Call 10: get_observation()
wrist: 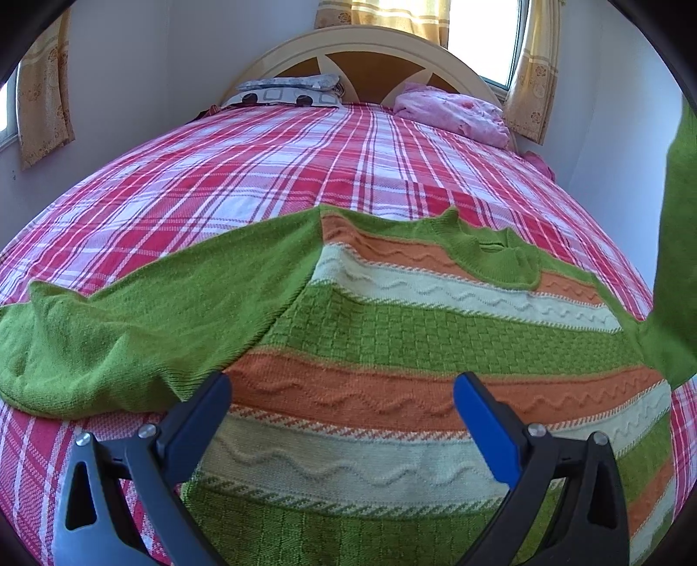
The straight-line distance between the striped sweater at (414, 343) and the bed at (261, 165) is 321 millimeters.
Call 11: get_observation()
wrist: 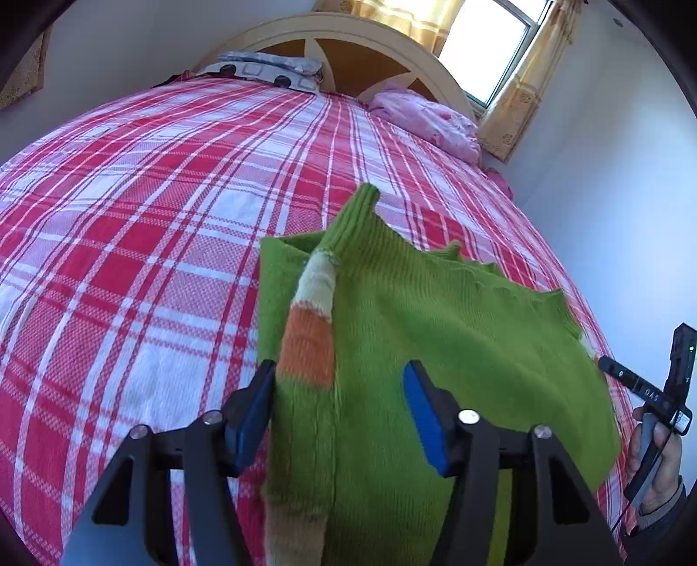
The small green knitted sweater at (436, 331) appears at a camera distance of 169 millimeters.
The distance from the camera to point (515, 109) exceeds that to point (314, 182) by 785 millimeters.
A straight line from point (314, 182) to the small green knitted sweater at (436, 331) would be 213 millimeters long.
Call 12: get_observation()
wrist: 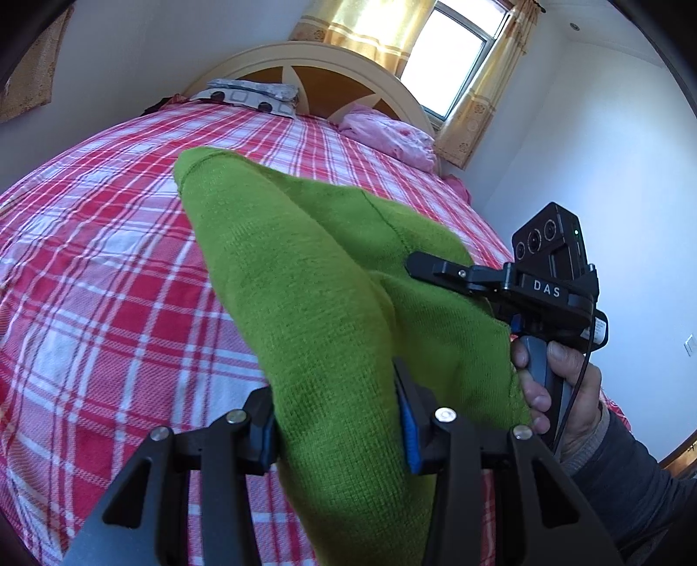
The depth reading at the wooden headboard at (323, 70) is 1209 millimeters.
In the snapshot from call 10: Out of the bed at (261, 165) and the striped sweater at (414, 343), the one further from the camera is the bed.
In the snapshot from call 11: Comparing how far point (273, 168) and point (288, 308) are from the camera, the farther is point (273, 168).
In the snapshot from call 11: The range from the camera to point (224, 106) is 455 millimeters.
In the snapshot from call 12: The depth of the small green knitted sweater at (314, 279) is 99 millimeters.
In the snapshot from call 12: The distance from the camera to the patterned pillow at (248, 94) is 1046 millimeters.
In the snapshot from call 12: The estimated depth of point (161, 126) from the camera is 539 millimeters.
